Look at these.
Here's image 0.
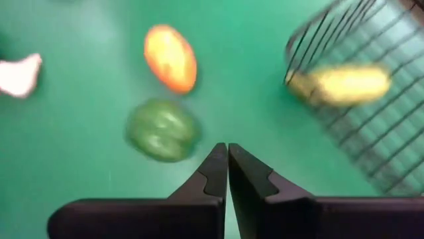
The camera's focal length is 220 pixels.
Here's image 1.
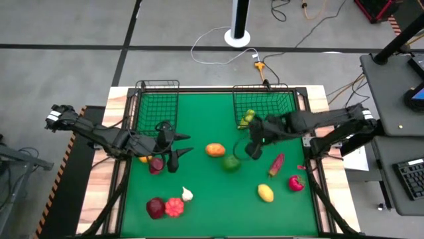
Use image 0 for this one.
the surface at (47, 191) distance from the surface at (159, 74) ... 25 centimeters
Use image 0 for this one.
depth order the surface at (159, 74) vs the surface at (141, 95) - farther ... the surface at (141, 95)
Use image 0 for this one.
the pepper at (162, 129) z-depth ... 29 centimeters
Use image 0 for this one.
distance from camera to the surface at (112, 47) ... 35 centimeters
